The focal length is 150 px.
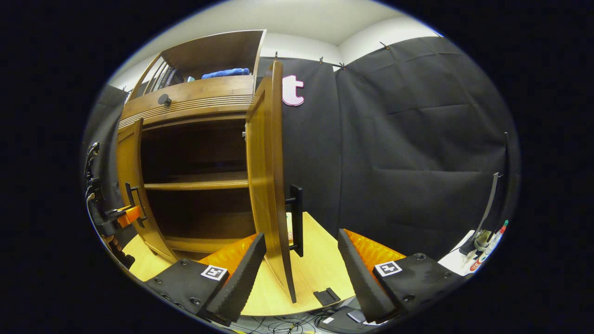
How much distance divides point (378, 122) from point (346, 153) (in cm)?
37.5

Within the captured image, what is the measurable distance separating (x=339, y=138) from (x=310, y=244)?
886 mm

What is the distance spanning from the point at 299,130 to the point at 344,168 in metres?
0.48

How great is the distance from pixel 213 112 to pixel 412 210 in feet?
3.45

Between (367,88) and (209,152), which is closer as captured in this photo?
(209,152)

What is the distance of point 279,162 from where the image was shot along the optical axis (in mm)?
157

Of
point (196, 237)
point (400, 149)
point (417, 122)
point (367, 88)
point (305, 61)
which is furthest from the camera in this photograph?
point (305, 61)

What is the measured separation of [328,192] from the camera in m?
1.15

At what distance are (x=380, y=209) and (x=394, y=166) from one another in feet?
1.07

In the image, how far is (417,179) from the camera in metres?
0.61

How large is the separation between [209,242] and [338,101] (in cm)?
138.4

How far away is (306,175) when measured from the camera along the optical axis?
1.11 m

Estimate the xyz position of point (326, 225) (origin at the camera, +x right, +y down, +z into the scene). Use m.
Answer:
(0.258, 0.543, 1.195)

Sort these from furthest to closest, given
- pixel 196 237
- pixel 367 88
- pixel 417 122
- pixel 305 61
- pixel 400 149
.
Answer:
1. pixel 305 61
2. pixel 367 88
3. pixel 400 149
4. pixel 417 122
5. pixel 196 237

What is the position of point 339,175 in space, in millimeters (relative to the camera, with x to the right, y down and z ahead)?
(337, 39, 1150)

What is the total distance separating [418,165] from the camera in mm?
606

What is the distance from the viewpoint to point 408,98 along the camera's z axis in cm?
58.7

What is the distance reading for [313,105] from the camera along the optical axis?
105.0 cm

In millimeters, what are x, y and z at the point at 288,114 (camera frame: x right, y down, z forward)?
(-63, -472, 1028)

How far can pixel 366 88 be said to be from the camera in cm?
84.9

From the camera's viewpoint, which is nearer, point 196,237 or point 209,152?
point 196,237

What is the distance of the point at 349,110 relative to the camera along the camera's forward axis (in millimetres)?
1022

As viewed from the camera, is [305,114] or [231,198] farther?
[305,114]
